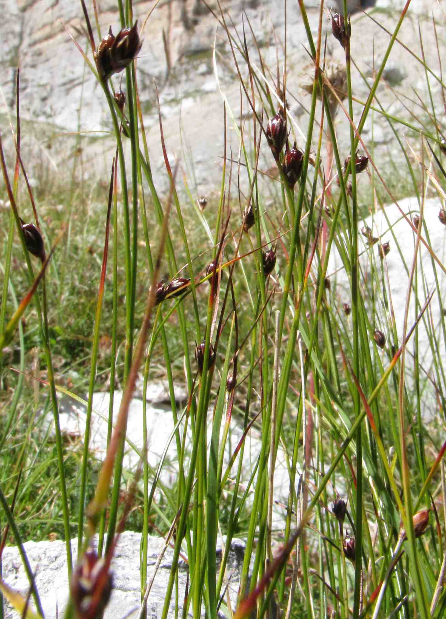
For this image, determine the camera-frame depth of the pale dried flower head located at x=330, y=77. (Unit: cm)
Roughly 19.3 centimetres.
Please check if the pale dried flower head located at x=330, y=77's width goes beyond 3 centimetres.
No.
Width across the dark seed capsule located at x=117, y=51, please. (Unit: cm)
Roughly 0.6 centimetres.
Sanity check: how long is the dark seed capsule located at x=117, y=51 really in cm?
Roughly 1.0 centimetres.
